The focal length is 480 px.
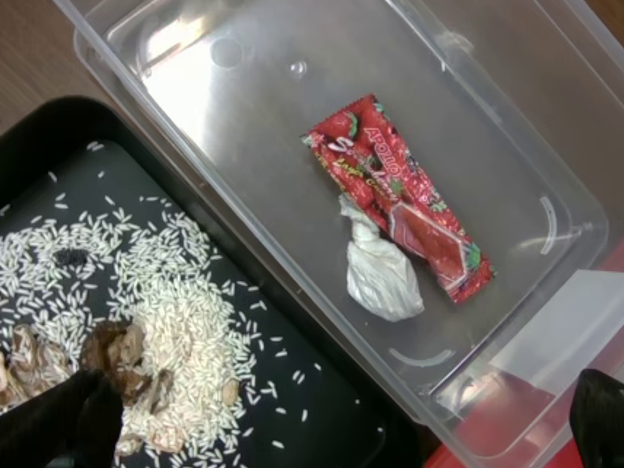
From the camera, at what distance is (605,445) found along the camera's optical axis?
80mm

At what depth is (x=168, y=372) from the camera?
10.46 inches

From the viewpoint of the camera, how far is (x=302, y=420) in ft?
0.90

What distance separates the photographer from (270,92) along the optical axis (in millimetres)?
296

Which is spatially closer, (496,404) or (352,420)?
(496,404)

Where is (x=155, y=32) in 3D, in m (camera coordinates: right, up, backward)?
(-0.095, 0.123, -0.293)

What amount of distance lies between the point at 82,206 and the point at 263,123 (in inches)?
4.48

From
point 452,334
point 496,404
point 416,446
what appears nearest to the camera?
point 496,404

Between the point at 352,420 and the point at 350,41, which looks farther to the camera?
the point at 350,41

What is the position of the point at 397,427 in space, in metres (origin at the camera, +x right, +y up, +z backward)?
(0.050, -0.114, -0.275)

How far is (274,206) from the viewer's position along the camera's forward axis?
28.7 centimetres

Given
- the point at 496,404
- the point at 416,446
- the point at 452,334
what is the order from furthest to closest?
the point at 452,334, the point at 416,446, the point at 496,404

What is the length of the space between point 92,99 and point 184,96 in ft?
0.18

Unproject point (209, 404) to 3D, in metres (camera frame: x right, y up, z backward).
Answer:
(-0.057, -0.095, -0.269)

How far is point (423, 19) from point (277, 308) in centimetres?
21.2

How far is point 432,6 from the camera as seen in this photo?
305mm

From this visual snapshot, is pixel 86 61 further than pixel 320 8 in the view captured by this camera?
No

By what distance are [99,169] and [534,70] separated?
0.26 metres

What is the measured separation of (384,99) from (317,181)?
0.07 m

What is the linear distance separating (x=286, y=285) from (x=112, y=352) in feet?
0.32

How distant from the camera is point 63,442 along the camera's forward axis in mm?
82

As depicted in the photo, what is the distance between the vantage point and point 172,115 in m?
0.29

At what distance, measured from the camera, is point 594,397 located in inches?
3.29
